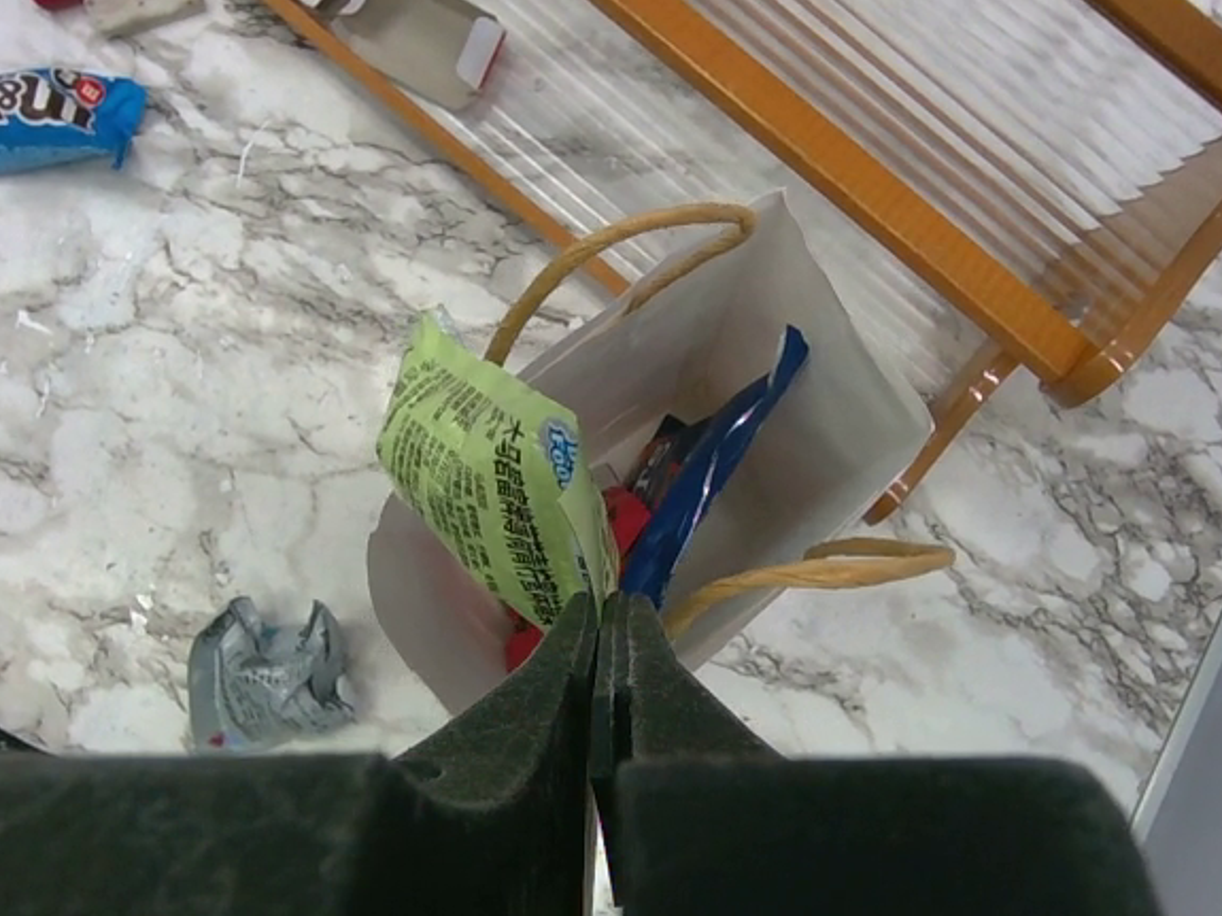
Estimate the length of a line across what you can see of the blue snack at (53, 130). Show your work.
True span ≈ 4.4 cm
Edges: (50, 68), (56, 165)
Apparent span = √((56 - 50)² + (165 - 68)²) = 97 px
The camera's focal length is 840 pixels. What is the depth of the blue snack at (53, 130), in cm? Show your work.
Depth = focal length × true span / apparent span = 840 × 4.4 / 97 = 38.1 cm
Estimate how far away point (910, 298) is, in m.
0.446
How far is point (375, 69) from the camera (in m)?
0.429
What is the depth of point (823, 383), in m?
0.272
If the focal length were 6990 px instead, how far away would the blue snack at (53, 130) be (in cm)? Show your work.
Depth = focal length × true span / apparent span = 6990 × 4.4 / 97 = 317.1 cm
